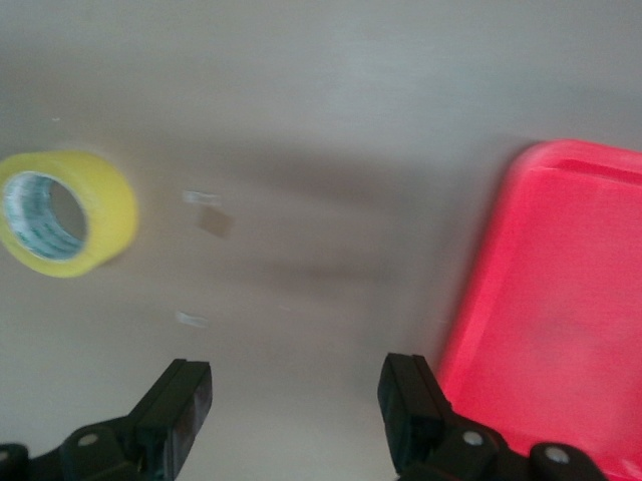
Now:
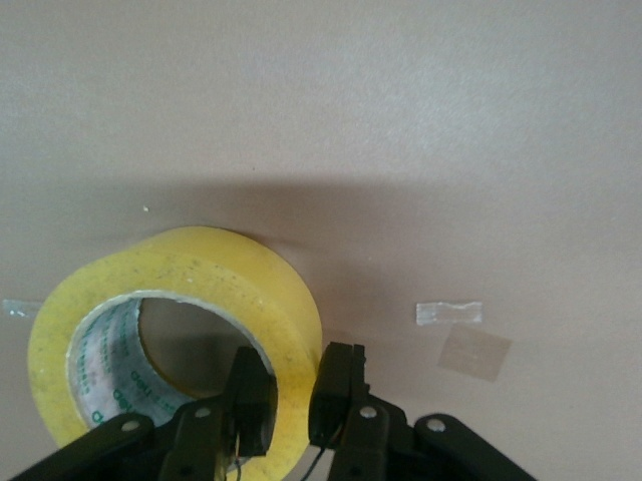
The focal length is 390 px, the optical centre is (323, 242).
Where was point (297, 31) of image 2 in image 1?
[129, 38]
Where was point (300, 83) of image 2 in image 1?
[130, 65]
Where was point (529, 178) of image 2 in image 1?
[240, 133]
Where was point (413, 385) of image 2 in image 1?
[184, 234]
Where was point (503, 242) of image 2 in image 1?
[228, 164]
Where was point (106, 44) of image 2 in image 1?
[33, 27]
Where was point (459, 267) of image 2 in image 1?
[207, 174]
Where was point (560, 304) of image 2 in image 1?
[256, 202]
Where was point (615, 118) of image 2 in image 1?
[281, 108]
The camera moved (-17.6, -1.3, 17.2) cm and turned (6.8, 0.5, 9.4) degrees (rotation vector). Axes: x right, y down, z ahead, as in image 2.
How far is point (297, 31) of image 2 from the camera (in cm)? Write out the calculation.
Same point in image 1: (129, 38)
Lens distortion: small
Without the rotation = (129, 38) rotated by (-6.8, -0.5, -9.4) degrees = (108, 125)
Parallax in x = 108 - 297 = -189 px
Pixels from centre = 108 - 323 = -215 px
Depth = (focal length · move right - pixels from centre · move ahead) / parallax = (390 · (-17.6) - (-215) · 17.2) / (-189) = (-6864 - (-3698)) / (-189) = -3166 / (-189) = 16.8 cm
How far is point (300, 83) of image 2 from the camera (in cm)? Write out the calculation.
Same point in image 1: (130, 65)
Lens distortion: small
Without the rotation = (130, 65) rotated by (-6.8, -0.5, -9.4) degrees = (112, 150)
Parallax in x = 112 - 300 = -188 px
Pixels from centre = 112 - 323 = -211 px
Depth = (focal length · move right - pixels from centre · move ahead) / parallax = (390 · (-17.6) - (-211) · 17.2) / (-188) = (-6864 - (-3629.2)) / (-188) = -3234.8 / (-188) = 17.2 cm
